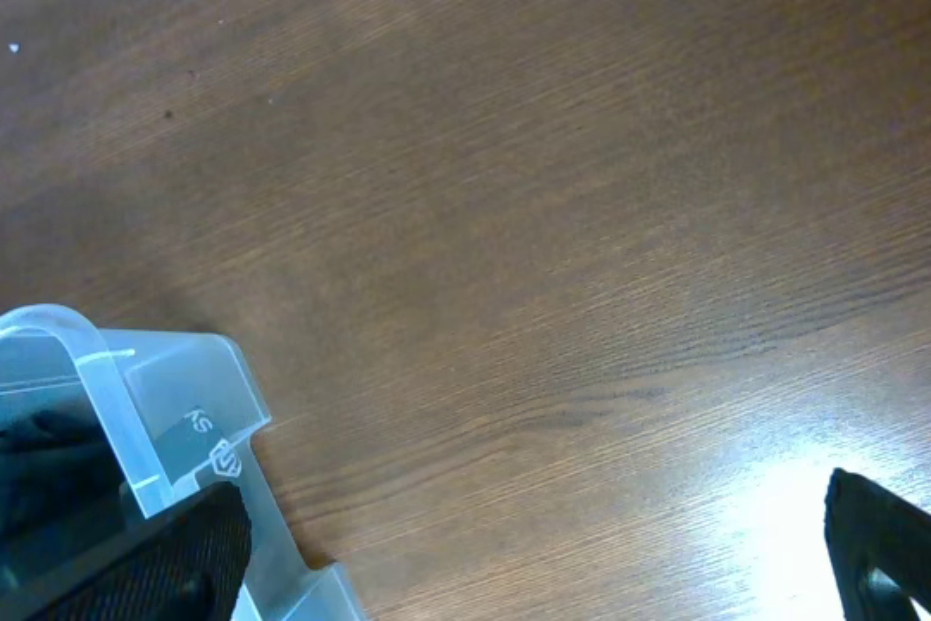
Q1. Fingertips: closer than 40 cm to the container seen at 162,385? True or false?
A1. True.

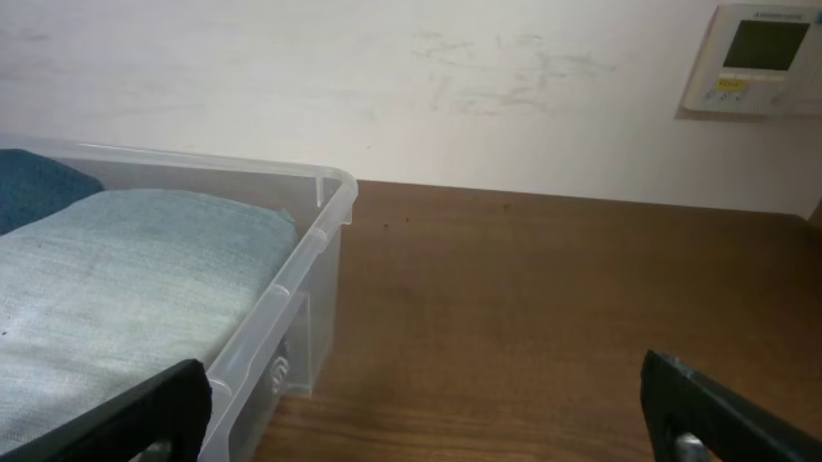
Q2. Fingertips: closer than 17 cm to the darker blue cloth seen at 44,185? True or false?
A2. False.

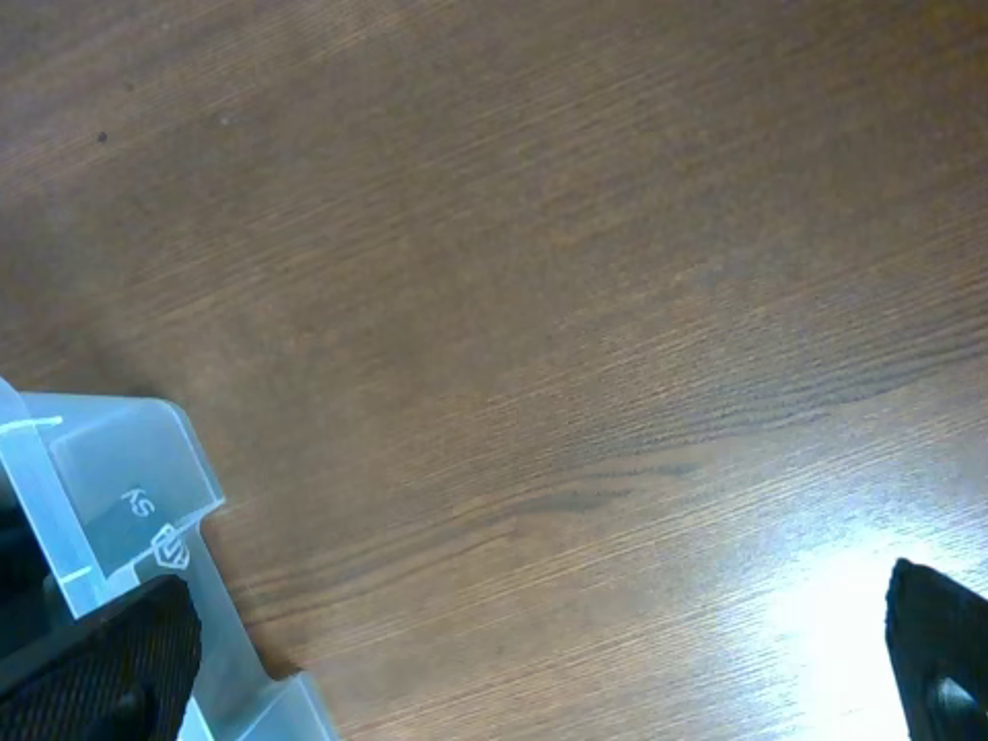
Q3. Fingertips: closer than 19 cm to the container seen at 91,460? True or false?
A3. False.

